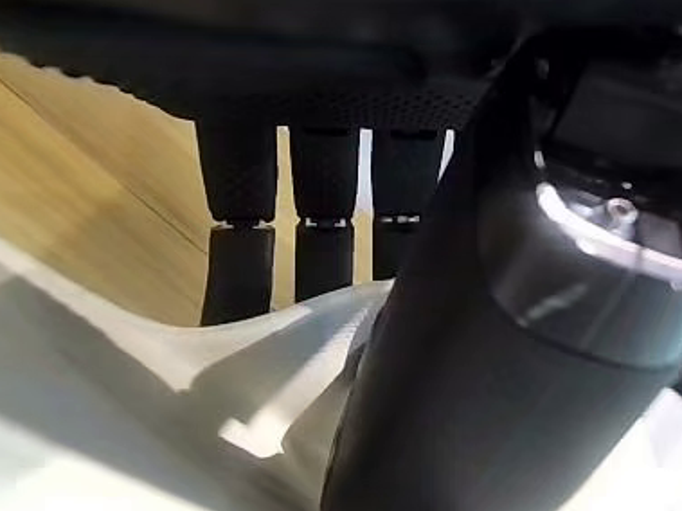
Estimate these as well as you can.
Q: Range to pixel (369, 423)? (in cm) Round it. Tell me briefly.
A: Somewhere near 8 centimetres.
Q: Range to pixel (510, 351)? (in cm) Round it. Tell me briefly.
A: Somewhere near 6 centimetres.
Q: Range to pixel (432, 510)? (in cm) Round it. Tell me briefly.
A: Somewhere near 8 centimetres.
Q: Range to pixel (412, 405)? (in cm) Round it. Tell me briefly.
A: Somewhere near 7 centimetres.
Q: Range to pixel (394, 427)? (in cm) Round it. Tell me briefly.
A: Somewhere near 7 centimetres.
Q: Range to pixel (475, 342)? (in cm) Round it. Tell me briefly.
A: Somewhere near 6 centimetres.
